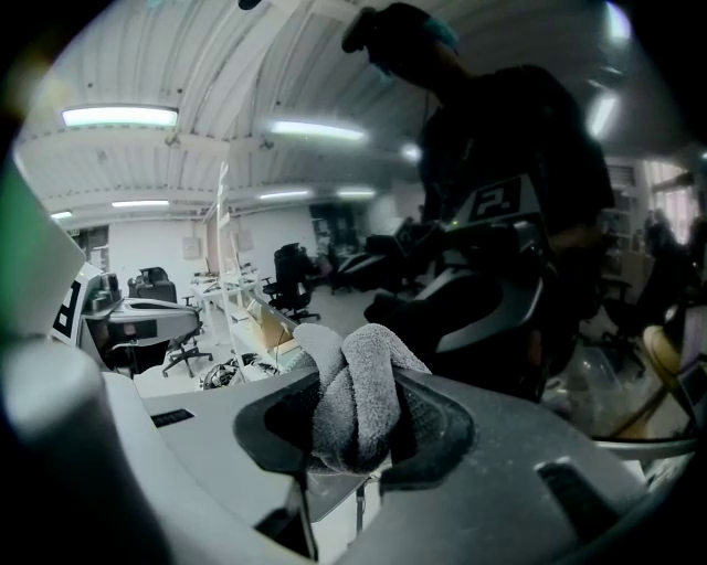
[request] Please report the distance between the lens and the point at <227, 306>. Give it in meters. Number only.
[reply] 1.21
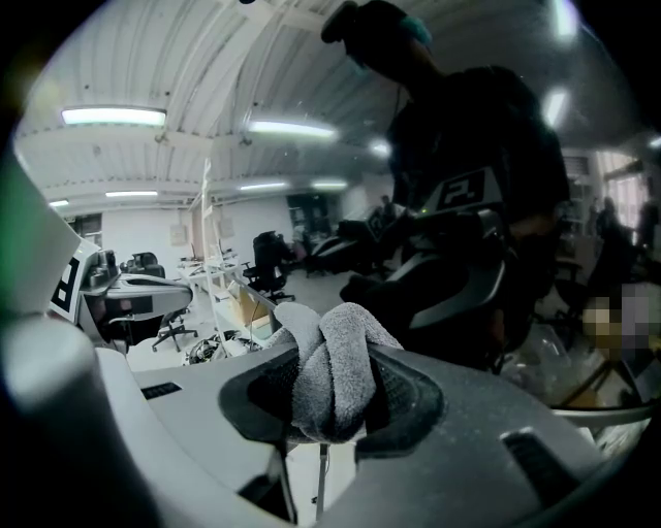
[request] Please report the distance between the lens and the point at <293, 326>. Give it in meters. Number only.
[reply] 0.09
